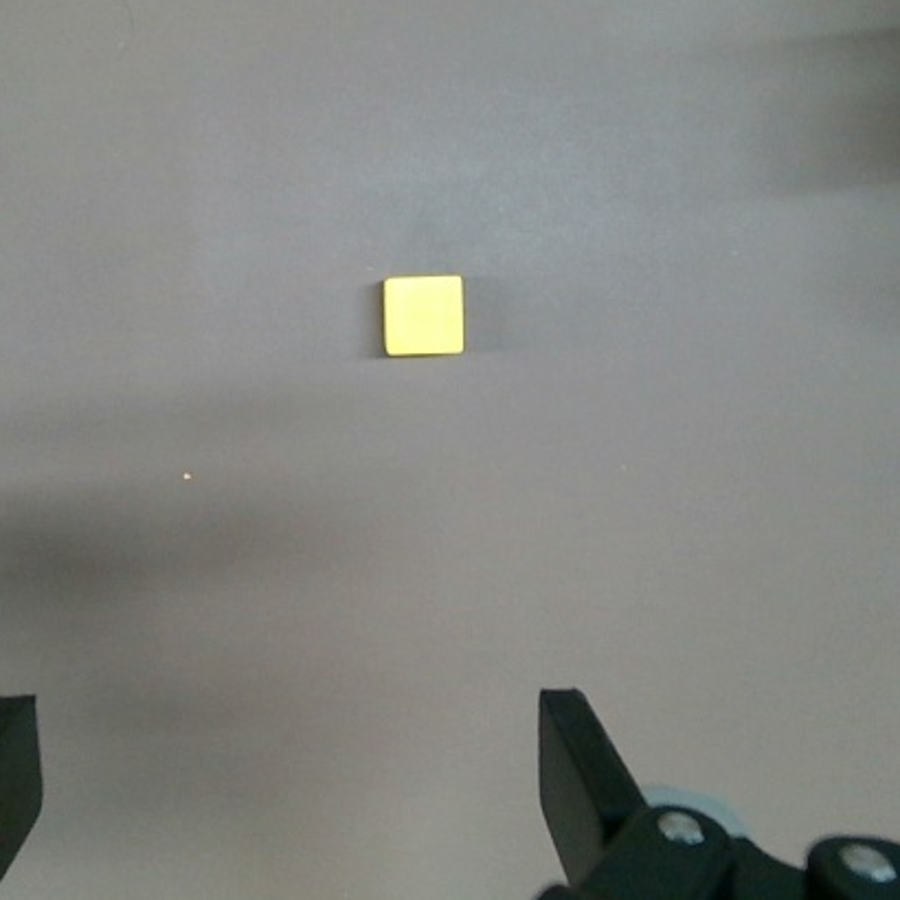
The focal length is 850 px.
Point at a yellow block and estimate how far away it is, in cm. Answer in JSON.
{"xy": [424, 301], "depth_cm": 55.5}
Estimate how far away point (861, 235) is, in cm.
57.5
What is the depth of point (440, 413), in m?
0.599
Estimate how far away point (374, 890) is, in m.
0.651
